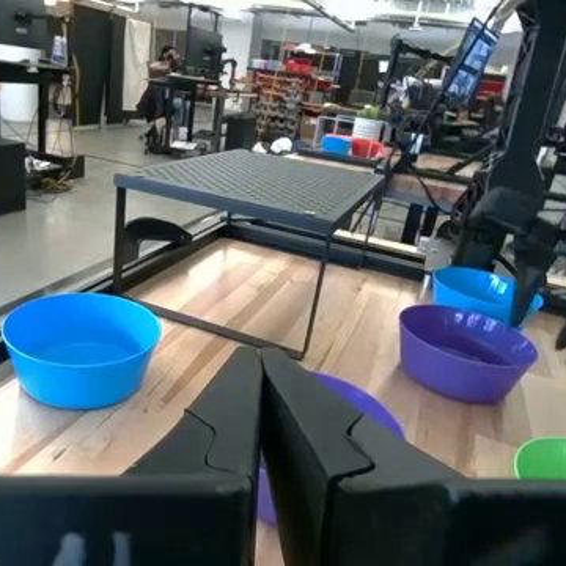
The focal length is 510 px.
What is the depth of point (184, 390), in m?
0.399
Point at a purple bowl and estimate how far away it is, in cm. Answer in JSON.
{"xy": [458, 370], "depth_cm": 41.3}
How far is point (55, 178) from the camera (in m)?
3.466
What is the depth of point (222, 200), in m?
0.441
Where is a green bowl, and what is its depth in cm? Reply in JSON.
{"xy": [552, 456], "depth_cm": 31.7}
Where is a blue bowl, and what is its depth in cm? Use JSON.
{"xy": [80, 337], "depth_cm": 43.1}
